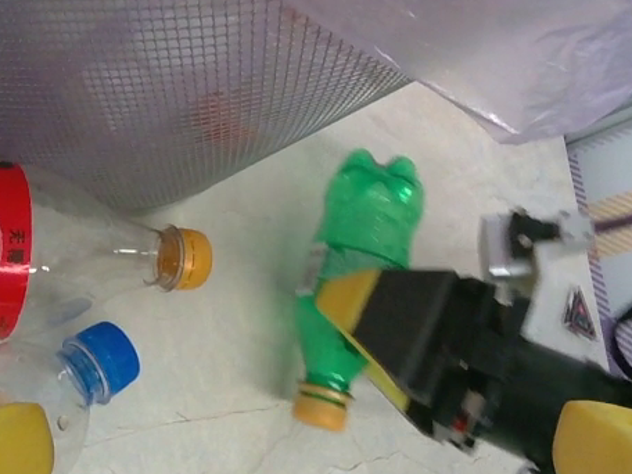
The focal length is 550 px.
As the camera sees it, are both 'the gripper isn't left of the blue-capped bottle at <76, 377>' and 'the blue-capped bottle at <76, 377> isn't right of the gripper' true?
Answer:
yes
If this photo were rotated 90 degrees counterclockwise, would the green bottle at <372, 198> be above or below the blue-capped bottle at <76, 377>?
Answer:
above
